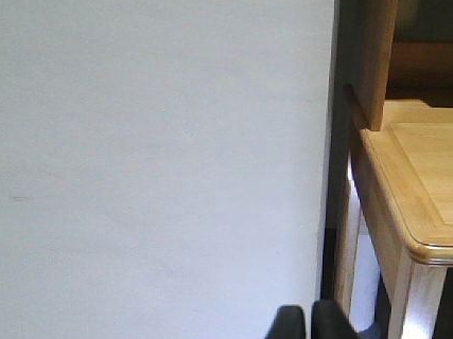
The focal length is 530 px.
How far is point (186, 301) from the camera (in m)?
0.874
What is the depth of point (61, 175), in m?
0.751
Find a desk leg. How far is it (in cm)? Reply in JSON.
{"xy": [419, 284], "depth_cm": 55.2}
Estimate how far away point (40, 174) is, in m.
0.748
